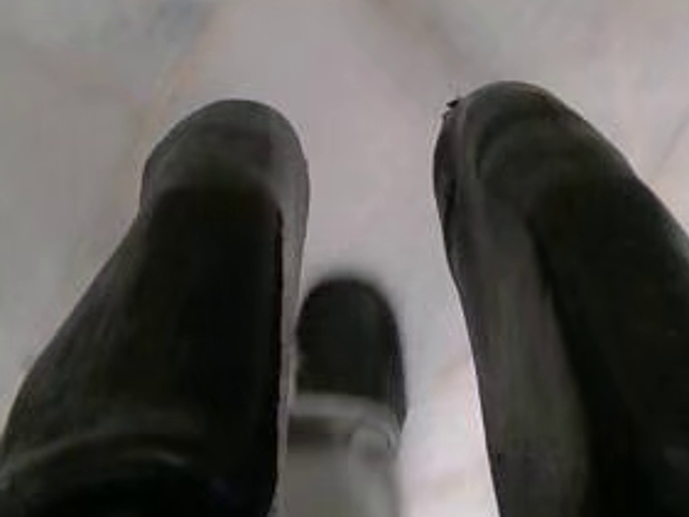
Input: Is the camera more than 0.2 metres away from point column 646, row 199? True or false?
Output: False.
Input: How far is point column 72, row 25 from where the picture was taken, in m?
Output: Looks like 0.671 metres.
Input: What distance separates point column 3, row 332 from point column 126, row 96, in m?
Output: They're about 0.183 metres apart.
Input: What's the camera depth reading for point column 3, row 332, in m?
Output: Roughly 0.685 metres from the viewpoint.
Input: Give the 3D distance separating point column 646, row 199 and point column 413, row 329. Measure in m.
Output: The distance is about 0.552 metres.
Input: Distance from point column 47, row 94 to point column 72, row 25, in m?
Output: About 0.050 metres, straight-line.
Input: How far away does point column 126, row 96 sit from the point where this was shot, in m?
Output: I'd estimate 0.670 metres.
